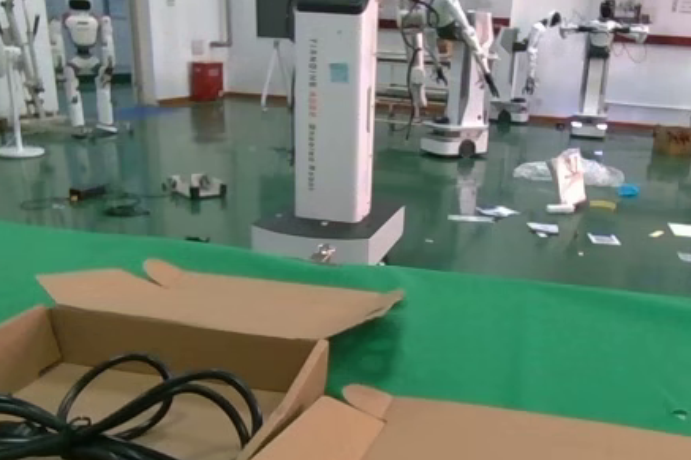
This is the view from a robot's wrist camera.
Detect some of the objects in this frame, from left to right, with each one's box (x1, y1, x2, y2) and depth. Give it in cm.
red box: [190, 62, 225, 101], 706.3 cm
white humanoid robot: [492, 11, 563, 125], 708.7 cm
clear plastic bag: [514, 160, 625, 187], 521.6 cm
white humanoid robot: [560, 0, 648, 139], 668.3 cm

